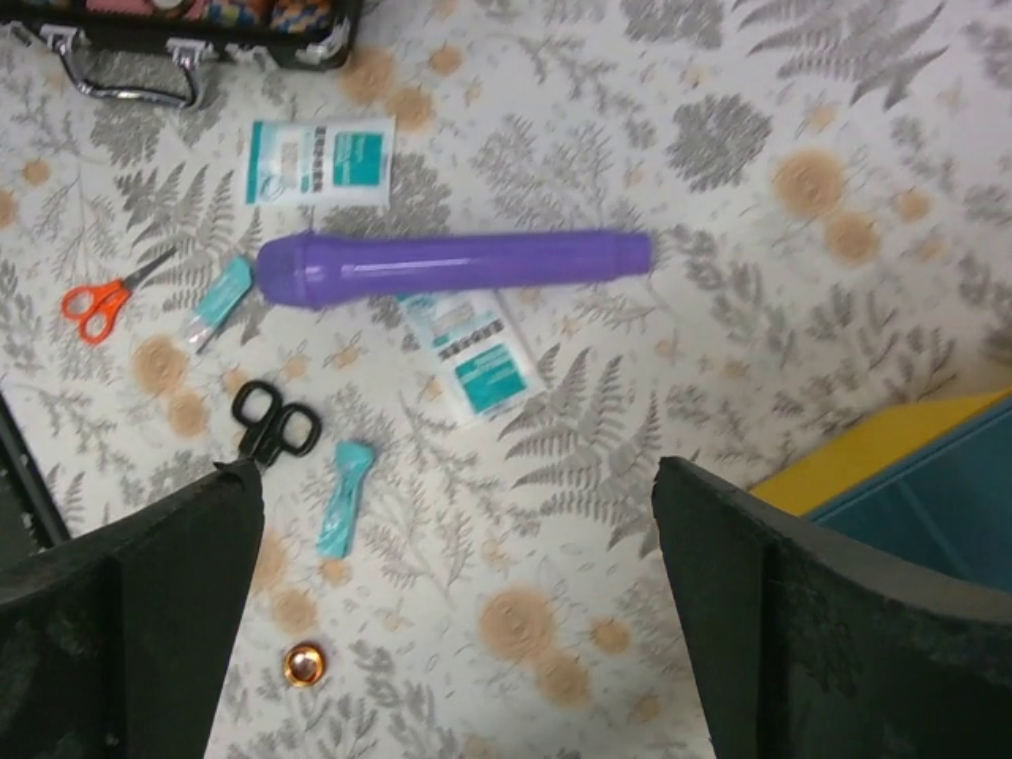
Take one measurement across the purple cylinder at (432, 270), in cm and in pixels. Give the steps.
Actual size ≈ 23.1 cm
Endpoints: (256, 271), (649, 269)
Apparent size = √((649 - 256)² + (271 - 269)²) = 393 px
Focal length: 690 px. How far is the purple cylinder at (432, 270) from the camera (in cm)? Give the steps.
Distance = focal length · actual size / apparent size = 690 · 23.1 / 393 = 40.6 cm
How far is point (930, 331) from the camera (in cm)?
38.6
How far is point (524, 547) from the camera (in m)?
0.415
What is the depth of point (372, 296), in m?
0.418
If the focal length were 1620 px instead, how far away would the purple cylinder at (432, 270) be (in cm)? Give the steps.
Distance = focal length · actual size / apparent size = 1620 · 23.1 / 393 = 95.2 cm
